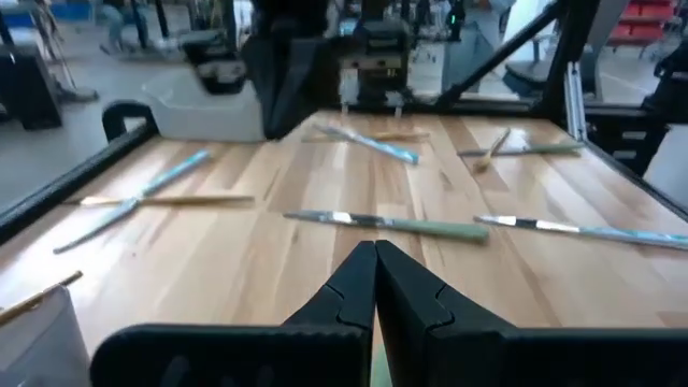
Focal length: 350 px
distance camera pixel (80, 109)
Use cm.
333.2 cm from the camera.
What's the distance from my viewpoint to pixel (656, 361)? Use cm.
I'd estimate 3.6 cm.
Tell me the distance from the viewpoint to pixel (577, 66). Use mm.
I'd say 638 mm.
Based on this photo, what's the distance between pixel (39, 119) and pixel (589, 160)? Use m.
Approximately 3.857 m.
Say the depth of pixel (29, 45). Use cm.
Its depth is about 284.6 cm.
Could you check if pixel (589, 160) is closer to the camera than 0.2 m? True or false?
False.
